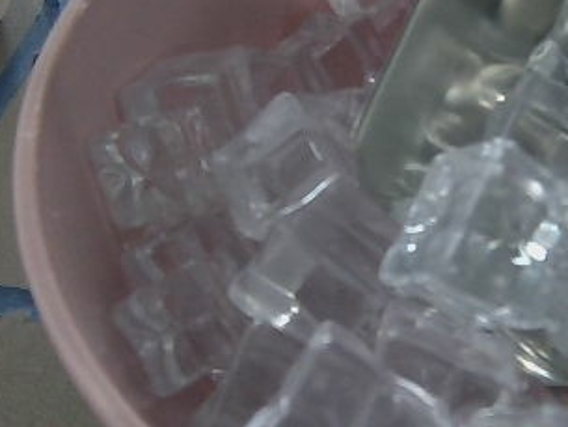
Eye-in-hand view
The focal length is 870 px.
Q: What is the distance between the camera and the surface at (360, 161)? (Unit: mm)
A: Looks like 164 millimeters.
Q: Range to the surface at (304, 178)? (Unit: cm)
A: Roughly 17.5 centimeters.
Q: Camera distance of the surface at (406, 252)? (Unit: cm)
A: It's about 13.0 centimeters away.
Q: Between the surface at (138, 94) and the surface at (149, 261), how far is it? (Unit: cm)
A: approx 3.7 centimeters
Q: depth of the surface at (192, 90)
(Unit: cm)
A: The surface at (192, 90) sits about 19.1 centimeters away.
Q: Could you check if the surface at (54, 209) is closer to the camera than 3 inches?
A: Nope.
